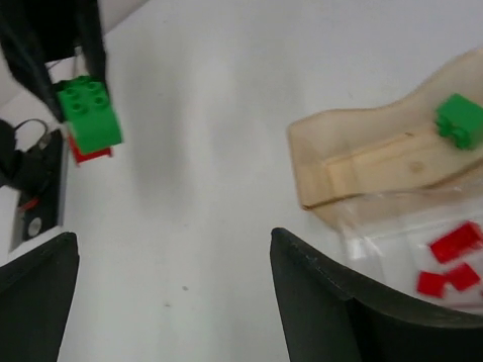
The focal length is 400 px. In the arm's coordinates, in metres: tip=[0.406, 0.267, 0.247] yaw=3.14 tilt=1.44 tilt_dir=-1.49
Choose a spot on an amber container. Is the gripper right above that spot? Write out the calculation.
Amber container: pixel (317, 145)
Spot straight below the gripper: (338, 336)
Error right in the image ≈ 0.021 m, ignoring height (the point only appears left of the landing spot because of the viewpoint)
Error up in the image ≈ 0.157 m
Image right, in the arm's axes = (cos(yaw), sin(yaw)) = (cos(3.14), sin(3.14)) = (-1.000, 0.002)
Image up, in the arm's axes = (-sin(yaw), cos(yaw)) = (-0.002, -1.000)
Move = error right × image right + error up × image up = 0.021 × (-1.000, 0.002) + 0.157 × (-0.002, -1.000) = (-0.021, -0.157) m
Goal = tip + move = (0.406, 0.267) + (-0.021, -0.157) = (0.385, 0.110) m
Distance to move = √((-0.021)² + (-0.157)²) = 0.158 m
Lined up (within 0.02 m)? 0.158 ≥ 0.02, so no
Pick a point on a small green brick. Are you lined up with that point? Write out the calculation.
Small green brick: pixel (463, 120)
Spot straight below the gripper: (338, 336)
Error right in the image ≈ 0.127 m
Error up in the image ≈ 0.127 m
Image right, in the arm's axes = (cos(yaw), sin(yaw)) = (cos(3.14), sin(3.14)) = (-1.000, 0.002)
Image up, in the arm's axes = (-sin(yaw), cos(yaw)) = (-0.002, -1.000)
Move = error right × image right + error up × image up = 0.127 × (-1.000, 0.002) + 0.127 × (-0.002, -1.000) = (-0.127, -0.127) m
Goal = tip + move = (0.406, 0.267) + (-0.127, -0.127) = (0.279, 0.140) m
Distance to move = √((-0.127)² + (-0.127)²) = 0.180 m
Lined up (within 0.02 m)? 0.180 ≥ 0.02, so no
